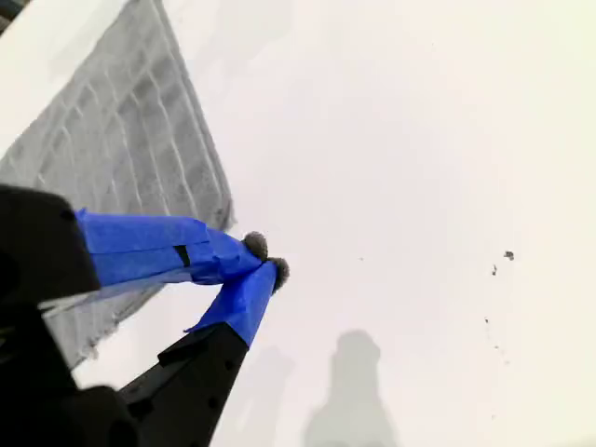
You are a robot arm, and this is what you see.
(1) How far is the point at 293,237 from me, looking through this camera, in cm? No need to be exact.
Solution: ~24 centimeters.
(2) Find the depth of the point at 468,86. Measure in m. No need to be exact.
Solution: ~0.21 meters.
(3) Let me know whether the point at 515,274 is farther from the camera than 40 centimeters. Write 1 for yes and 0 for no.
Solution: 0
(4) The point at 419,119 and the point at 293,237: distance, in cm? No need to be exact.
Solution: ~9 centimeters.
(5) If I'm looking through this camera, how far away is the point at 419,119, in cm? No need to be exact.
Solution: ~22 centimeters.
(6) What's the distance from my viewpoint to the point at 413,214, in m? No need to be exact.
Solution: ~0.21 meters.
